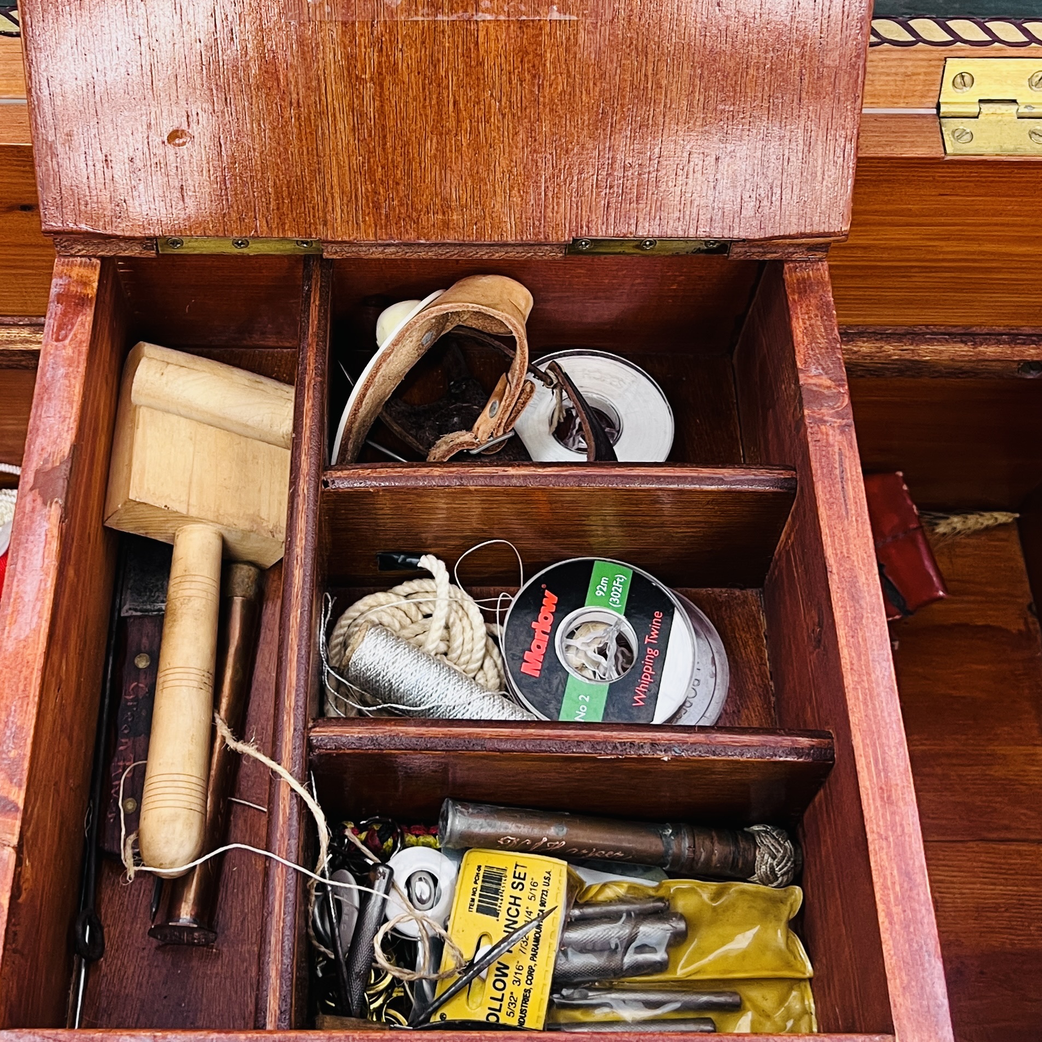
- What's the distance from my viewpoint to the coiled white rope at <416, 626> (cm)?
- 84.7 cm
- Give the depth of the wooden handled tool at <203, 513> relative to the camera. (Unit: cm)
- 87.2 cm
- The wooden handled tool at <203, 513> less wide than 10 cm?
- yes
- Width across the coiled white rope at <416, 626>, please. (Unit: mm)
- 73 mm
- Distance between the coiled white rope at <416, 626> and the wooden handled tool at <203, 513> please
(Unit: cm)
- 11.3 cm
